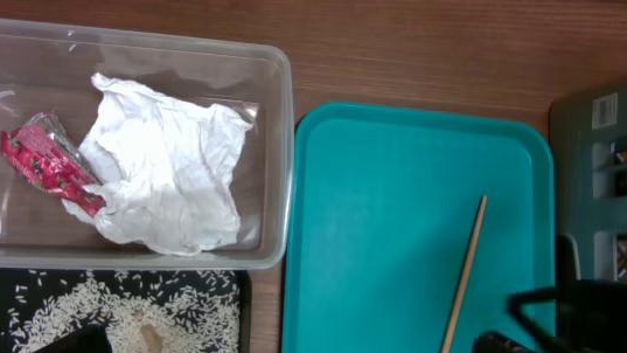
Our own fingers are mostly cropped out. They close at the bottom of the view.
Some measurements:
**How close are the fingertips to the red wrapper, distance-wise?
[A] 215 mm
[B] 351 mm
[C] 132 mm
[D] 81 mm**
[B]

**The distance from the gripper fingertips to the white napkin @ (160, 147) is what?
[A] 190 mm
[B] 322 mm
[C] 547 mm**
[B]

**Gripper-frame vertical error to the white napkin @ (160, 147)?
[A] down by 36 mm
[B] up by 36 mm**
[A]

